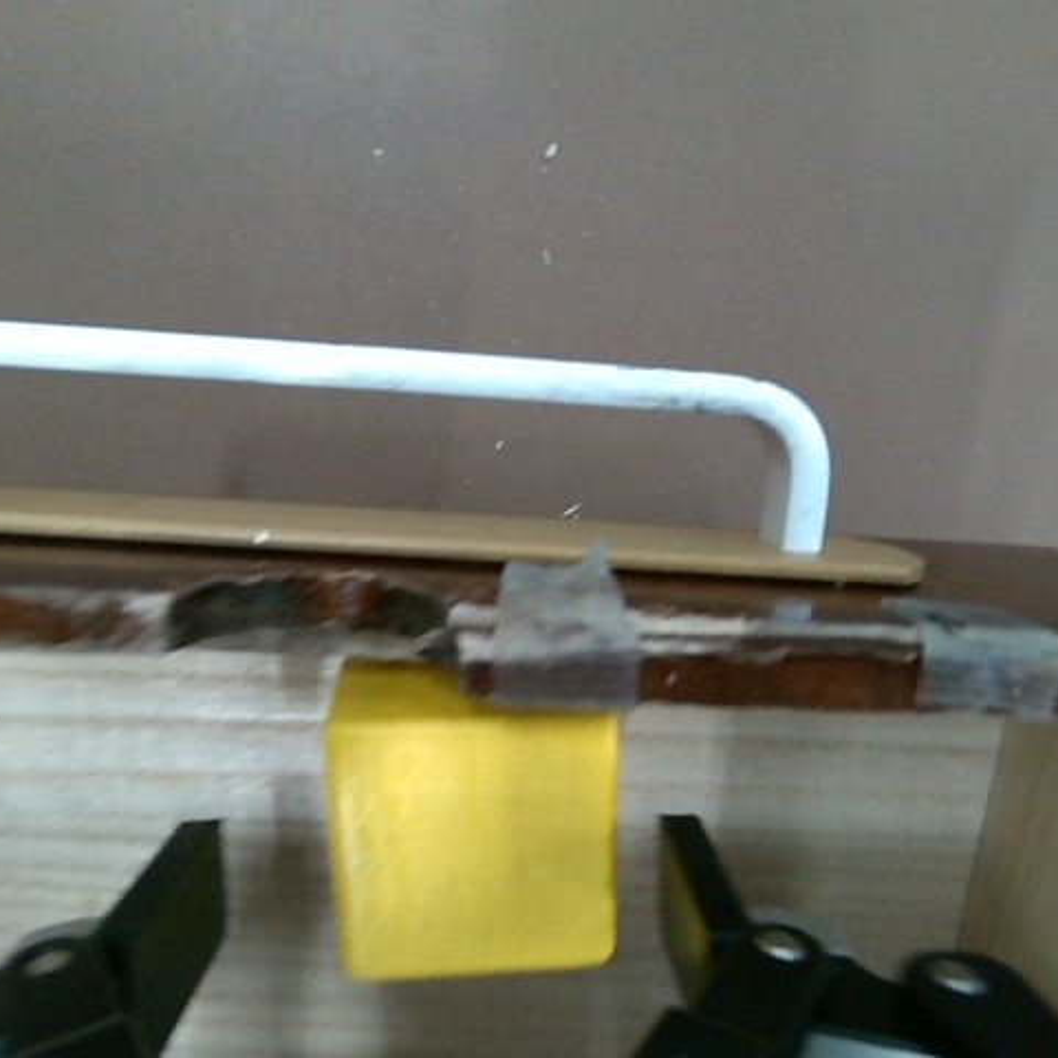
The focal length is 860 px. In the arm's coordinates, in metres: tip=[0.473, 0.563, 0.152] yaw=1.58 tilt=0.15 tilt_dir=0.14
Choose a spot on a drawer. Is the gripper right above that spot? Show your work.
Drawer: pixel (54, 750)
Where the gripper would land: (442, 842)
Offset right in the image ≈ -0.085 m
Offset up in the image ≈ 0.008 m
Image right, in the arm's axes = (cos(yaw), sin(yaw)) = (cos(1.58), sin(1.58)) = (-0.009, 1.000)
Image up, in the arm's axes = (-sin(yaw), cos(yaw)) = (-1.000, -0.009)
Move = offset right × image right + offset up × image up = -0.085 × (-0.009, 1.000) + 0.008 × (-1.000, -0.009) = (-0.007, -0.085) m
Goal = tip + move = (0.473, 0.563) + (-0.007, -0.085) = (0.466, 0.478) m
Distance to move = √((-0.007)² + (-0.085)²) = 0.085 m
Lined up (within 0.02 m)? 0.085 ≥ 0.02, so no
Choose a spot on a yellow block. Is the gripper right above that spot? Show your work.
Yellow block: pixel (472, 821)
Where the gripper would land: (442, 842)
Offset right in the image ≈ 0.006 m
Offset up in the image ≈ 0.023 m
Image right, in the arm's axes = (cos(yaw), sin(yaw)) = (cos(1.58), sin(1.58)) = (-0.009, 1.000)
Image up, in the arm's axes = (-sin(yaw), cos(yaw)) = (-1.000, -0.009)
Move = offset right × image right + offset up × image up = 0.006 × (-0.009, 1.000) + 0.023 × (-1.000, -0.009) = (-0.023, 0.006) m
Goal = tip + move = (0.473, 0.563) + (-0.023, 0.006) = (0.450, 0.569) m
Distance to move = √((-0.023)² + 0.006²) = 0.024 m
Lined up (within 0.02 m)? 0.024 ≥ 0.02, so no
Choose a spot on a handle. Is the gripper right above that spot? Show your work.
Handle: pixel (340, 364)
Where the gripper would land: (442, 842)
Offset right in the image ≈ -0.014 m
Offset up in the image ≈ 0.091 m
Image right, in the arm's axes = (cos(yaw), sin(yaw)) = (cos(1.58), sin(1.58)) = (-0.009, 1.000)
Image up, in the arm's axes = (-sin(yaw), cos(yaw)) = (-1.000, -0.009)
Move = offset right × image right + offset up × image up = -0.014 × (-0.009, 1.000) + 0.091 × (-1.000, -0.009) = (-0.091, -0.015) m
Goal = tip + move = (0.473, 0.563) + (-0.091, -0.015) = (0.382, 0.548) m
Distance to move = √((-0.091)² + (-0.015)²) = 0.092 m
Lined up (within 0.02 m)? 0.092 ≥ 0.02, so no
